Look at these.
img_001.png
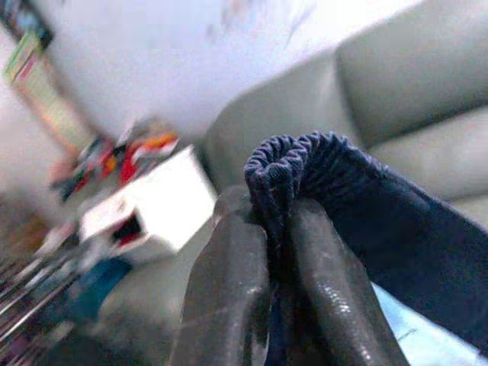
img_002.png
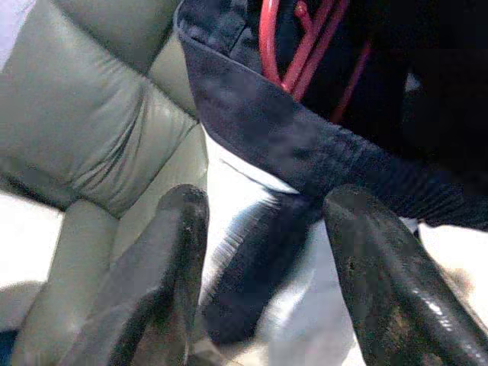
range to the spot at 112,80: 98 centimetres
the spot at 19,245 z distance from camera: 97 centimetres
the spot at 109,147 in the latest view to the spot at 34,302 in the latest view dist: 54 centimetres
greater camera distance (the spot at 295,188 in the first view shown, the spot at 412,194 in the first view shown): the spot at 412,194 in the first view shown
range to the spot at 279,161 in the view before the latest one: 8 centimetres
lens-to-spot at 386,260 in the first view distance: 11 centimetres
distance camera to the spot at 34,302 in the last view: 97 centimetres
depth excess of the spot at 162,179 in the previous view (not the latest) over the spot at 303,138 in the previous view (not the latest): 99 centimetres
